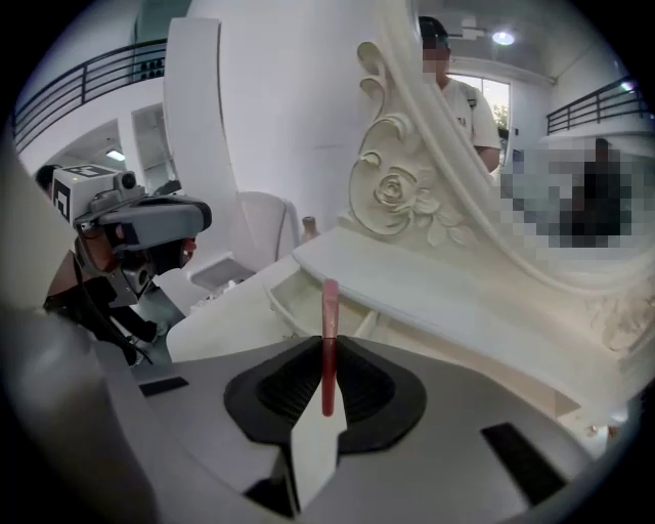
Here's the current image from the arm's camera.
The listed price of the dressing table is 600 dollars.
[request] Estimate depth: point column 442, row 146. [mm] Leave out the unit.
[reply] 134
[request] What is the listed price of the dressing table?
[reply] 600 dollars
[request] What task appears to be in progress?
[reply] Handling a cosmetic item at a dressing table
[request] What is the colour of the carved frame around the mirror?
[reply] The carved frame is white.
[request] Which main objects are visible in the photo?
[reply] Gripper, pink tube, dressing table, mirror, chair, railing
